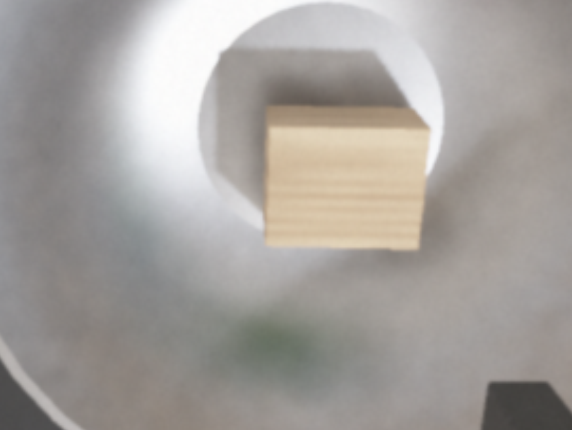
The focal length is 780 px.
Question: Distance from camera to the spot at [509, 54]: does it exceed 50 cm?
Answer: No.

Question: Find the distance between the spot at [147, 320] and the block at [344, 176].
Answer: About 6.9 cm.

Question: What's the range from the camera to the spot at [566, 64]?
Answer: About 20.8 cm.

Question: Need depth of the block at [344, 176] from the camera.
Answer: About 20.8 cm.

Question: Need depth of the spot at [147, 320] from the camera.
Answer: About 22.1 cm.

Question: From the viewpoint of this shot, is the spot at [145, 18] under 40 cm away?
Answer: Yes.

